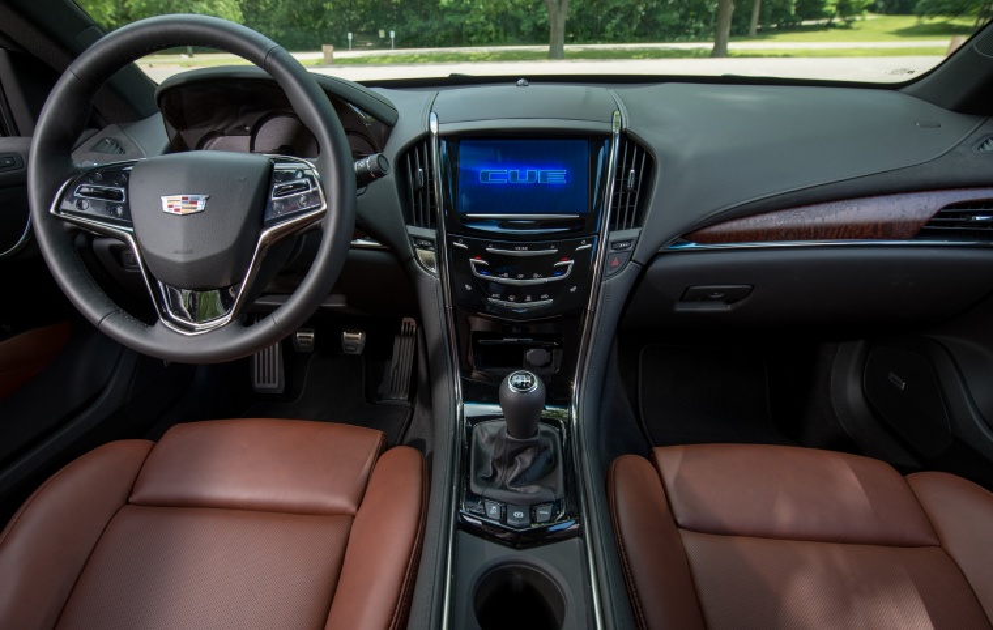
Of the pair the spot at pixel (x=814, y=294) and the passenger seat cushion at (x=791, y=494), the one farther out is the spot at pixel (x=814, y=294).
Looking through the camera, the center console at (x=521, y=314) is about 41 inches away.
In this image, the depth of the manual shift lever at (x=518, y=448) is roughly 38 inches.
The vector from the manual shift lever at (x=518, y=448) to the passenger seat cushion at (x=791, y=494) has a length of 14 inches.
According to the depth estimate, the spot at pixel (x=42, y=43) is 41 inches from the camera.
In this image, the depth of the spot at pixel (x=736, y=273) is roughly 44 inches.
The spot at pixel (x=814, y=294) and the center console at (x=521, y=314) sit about 19 inches from each other.
